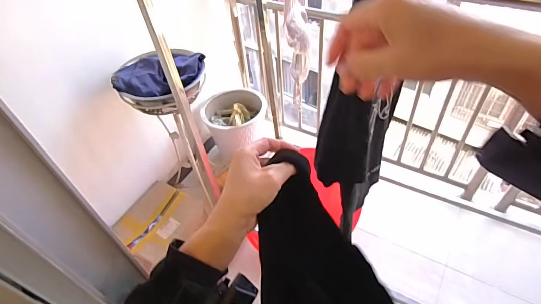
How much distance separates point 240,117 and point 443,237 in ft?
3.688

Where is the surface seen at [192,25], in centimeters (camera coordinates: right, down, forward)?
(-37.9, -61.7, 164.0)

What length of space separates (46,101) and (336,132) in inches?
46.99

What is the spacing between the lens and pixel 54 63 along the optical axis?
1198 mm

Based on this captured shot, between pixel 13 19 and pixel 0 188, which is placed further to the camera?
pixel 13 19

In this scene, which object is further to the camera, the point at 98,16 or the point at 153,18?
the point at 153,18

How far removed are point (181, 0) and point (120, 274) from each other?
1.477m

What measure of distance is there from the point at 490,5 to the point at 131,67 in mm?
1320

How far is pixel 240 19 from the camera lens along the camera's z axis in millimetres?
1672

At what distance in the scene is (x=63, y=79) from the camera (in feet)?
4.085

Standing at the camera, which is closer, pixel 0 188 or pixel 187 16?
pixel 0 188

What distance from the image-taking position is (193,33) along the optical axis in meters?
1.659

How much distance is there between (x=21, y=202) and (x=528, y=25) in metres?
1.393

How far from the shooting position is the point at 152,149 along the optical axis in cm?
161.1

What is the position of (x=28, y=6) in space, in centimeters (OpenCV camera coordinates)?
(-75.6, -45.6, 105.8)

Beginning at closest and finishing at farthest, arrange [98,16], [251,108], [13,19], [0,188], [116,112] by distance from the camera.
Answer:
[0,188] → [13,19] → [98,16] → [116,112] → [251,108]

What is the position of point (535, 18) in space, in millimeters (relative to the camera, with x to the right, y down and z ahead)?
(846, -426, 1070)

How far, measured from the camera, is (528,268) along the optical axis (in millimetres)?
1208

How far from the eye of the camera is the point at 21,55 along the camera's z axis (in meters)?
1.093

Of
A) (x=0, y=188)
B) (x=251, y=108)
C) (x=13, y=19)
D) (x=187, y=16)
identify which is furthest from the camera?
(x=251, y=108)

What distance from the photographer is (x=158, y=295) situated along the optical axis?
308 mm

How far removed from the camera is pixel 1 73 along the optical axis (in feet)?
3.458

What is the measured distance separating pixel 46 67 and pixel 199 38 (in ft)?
2.359
